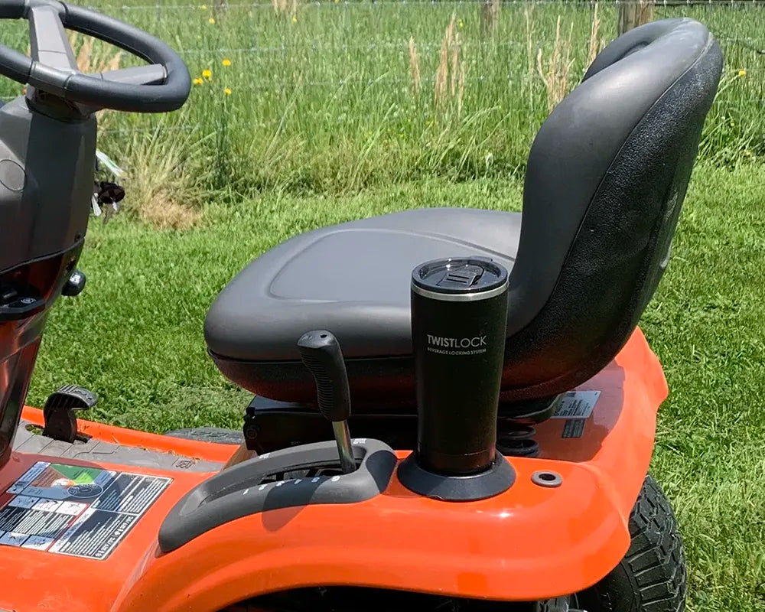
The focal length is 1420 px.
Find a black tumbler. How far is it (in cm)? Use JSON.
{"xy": [457, 361], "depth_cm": 131.9}
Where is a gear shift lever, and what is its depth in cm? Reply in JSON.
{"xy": [330, 388], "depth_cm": 134.0}
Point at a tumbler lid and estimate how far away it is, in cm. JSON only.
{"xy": [460, 278], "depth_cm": 132.2}
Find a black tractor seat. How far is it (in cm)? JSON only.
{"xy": [542, 248], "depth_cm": 140.0}
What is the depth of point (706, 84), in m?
1.409
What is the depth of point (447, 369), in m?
1.327
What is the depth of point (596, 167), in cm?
136.8
